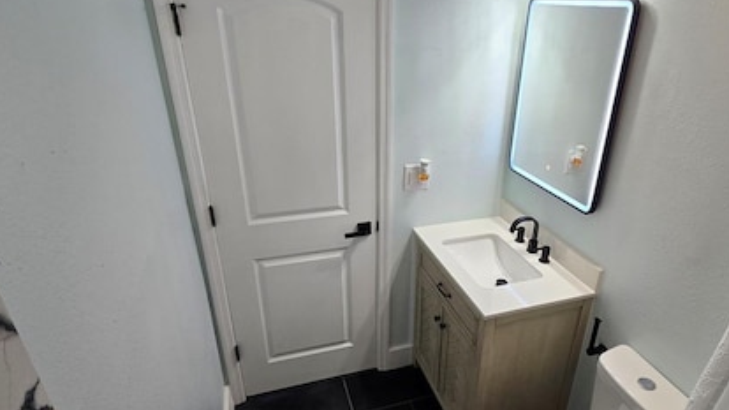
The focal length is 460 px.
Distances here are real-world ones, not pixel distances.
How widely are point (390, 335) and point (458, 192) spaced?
849mm

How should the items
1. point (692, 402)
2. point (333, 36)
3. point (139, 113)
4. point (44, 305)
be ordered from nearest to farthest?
point (44, 305)
point (692, 402)
point (139, 113)
point (333, 36)

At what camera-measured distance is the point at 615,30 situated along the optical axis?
1.43 meters

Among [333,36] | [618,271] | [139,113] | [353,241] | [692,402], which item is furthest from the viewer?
[353,241]

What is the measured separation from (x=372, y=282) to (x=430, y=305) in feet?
1.05

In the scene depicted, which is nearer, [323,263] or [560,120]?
[560,120]

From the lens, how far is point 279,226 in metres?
2.05

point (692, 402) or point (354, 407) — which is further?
point (354, 407)

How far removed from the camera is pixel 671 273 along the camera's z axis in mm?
1303

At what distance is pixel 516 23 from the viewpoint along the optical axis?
1916 millimetres

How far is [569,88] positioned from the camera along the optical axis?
166 cm

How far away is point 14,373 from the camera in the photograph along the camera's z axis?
0.47 m

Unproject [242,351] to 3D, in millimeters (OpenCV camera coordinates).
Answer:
(-568, 701, 2226)

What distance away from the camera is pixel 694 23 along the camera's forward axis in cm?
119

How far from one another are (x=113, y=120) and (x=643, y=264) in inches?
59.3

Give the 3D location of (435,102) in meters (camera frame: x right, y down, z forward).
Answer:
(0.31, -0.43, 1.98)

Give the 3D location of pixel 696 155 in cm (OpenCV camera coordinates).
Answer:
(93, -14, 120)

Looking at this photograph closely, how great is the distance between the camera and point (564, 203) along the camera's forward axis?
69.6 inches

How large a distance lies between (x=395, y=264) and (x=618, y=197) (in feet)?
3.54

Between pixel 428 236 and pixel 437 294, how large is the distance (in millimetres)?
280

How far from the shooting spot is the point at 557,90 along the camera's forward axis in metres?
1.73

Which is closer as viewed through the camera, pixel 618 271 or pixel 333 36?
pixel 618 271

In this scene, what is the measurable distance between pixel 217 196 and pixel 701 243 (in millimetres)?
1702
